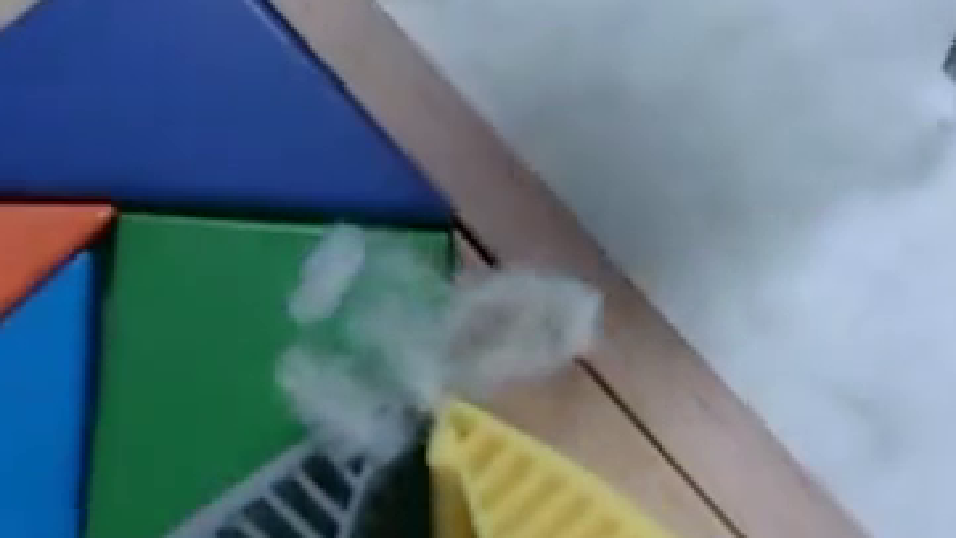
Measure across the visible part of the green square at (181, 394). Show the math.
True size ≈ 1.9 cm
Endpoints: (100, 387), (287, 404)
Size in the image = √((287 - 100)² + (404 - 387)²) = 188 px
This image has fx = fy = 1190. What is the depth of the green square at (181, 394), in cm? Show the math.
Depth = focal length × true size / size in the image = 1190 × 1.9 / 188 = 12.0 cm
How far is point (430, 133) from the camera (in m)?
0.134
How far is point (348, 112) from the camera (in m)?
0.133
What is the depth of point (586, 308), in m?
0.130
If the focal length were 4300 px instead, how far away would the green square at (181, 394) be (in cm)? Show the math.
Depth = focal length × true size / size in the image = 4300 × 1.9 / 188 = 43.5 cm
